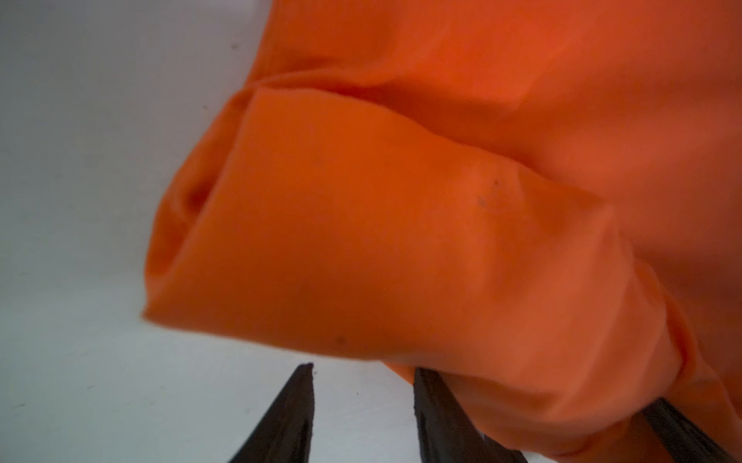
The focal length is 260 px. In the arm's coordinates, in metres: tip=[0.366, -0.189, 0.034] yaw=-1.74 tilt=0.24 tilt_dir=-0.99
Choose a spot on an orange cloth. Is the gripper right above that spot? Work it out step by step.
Orange cloth: pixel (550, 155)
Where the gripper would land: (358, 330)
Offset right in the picture ≈ 0.066 m
Offset up in the picture ≈ 0.072 m
Picture right, in the arm's axes = (cos(yaw), sin(yaw)) = (cos(-1.74), sin(-1.74)) = (-0.168, -0.986)
Picture up, in the arm's axes = (-sin(yaw), cos(yaw)) = (0.986, -0.168)
Move = offset right × picture right + offset up × picture up = 0.066 × (-0.168, -0.986) + 0.072 × (0.986, -0.168) = (0.060, -0.077) m
New position = tip + move = (0.366, -0.189) + (0.060, -0.077) = (0.426, -0.266) m
Length of the move = √(0.060² + (-0.077)²) = 0.098 m
Lined up (within 0.02 m)? 0.098 ≥ 0.02, so no
